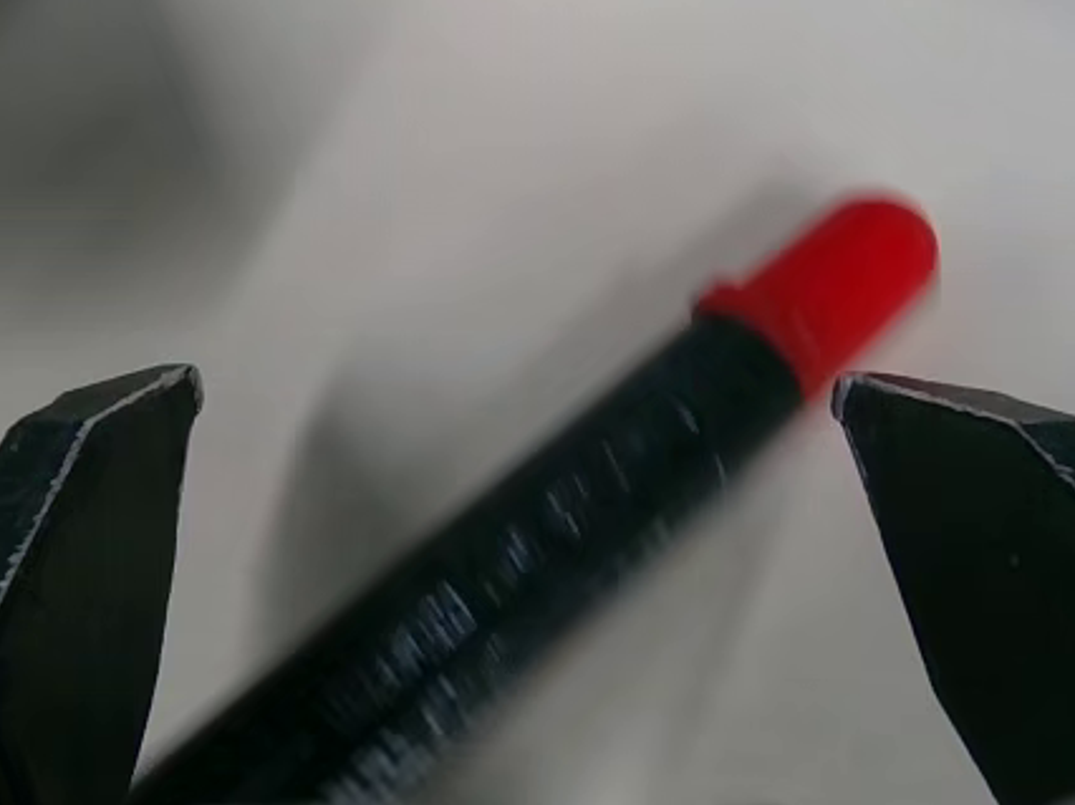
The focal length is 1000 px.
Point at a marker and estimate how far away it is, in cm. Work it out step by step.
Position in the image: (387, 687)
Edges: (483, 497), (583, 613)
Size in pixels = sqrt((583 - 483)^2 + (613 - 497)^2) = 153 px
Real size: about 1.7 cm
Distance from the camera = focal length * real size / size in pixels = 1000 * 1.7 / 153 = 11.1 cm
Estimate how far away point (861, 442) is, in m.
0.098
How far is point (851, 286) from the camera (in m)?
0.131
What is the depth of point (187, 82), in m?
0.161
